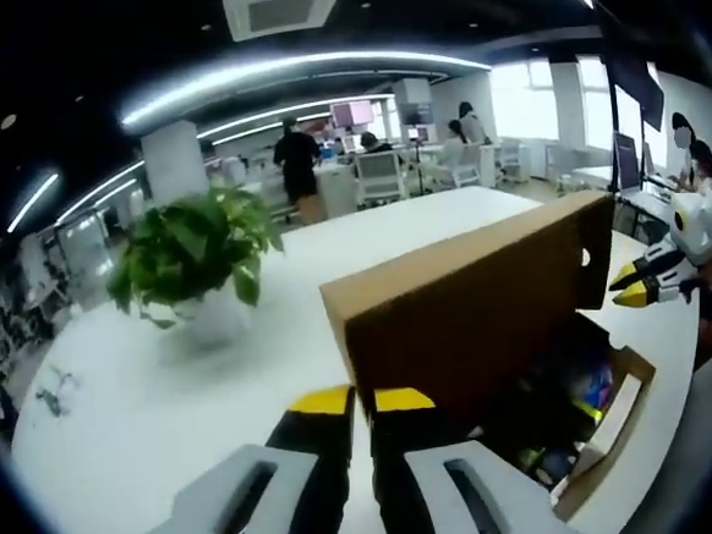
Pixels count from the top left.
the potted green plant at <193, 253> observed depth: 0.3 metres.
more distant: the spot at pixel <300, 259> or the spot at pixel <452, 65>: The spot at pixel <452, 65>.
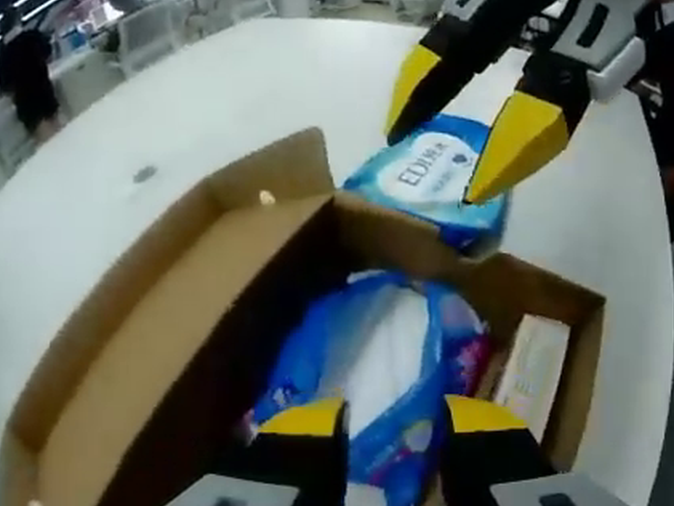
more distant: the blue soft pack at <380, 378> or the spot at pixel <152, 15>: The spot at pixel <152, 15>.
